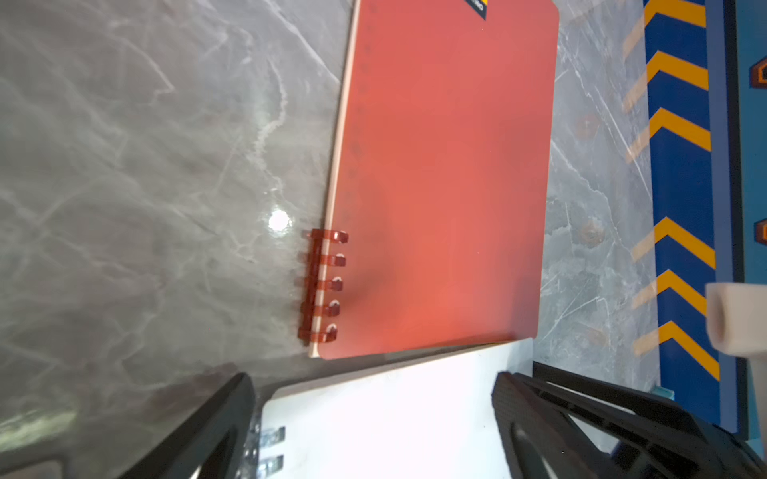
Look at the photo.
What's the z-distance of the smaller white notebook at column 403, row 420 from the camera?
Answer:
roughly 13.9 cm
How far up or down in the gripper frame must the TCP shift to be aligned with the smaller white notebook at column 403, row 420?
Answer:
5.5 cm down
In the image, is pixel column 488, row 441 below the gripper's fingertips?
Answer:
yes
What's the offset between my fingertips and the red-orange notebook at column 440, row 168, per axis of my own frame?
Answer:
3.9 cm to the right; 5.0 cm up; 9.5 cm forward
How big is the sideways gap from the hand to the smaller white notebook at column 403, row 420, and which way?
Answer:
1.5 cm to the right
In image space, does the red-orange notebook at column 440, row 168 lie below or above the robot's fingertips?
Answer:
above
